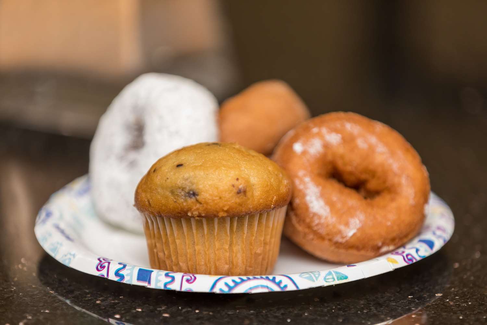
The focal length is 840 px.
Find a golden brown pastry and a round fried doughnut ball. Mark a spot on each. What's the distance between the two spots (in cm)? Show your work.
Golden brown pastry: at (352, 187), depth ≈ 43.0 cm
Round fried doughnut ball: at (261, 115), depth ≈ 45.6 cm
Offset across the image ≈ 6.0 cm
Depth offset = 45.6 - 43.0 = 2.6 cm
Total distance = √(offset across the image² + depth offset²) = √(6.0² + 2.6²) = 6.5 cm
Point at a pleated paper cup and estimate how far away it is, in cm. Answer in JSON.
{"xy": [216, 243], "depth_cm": 37.3}
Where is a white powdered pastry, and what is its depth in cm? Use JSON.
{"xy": [145, 139], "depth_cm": 43.9}
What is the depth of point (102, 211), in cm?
44.8
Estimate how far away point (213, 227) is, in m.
0.371
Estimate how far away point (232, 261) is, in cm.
38.0
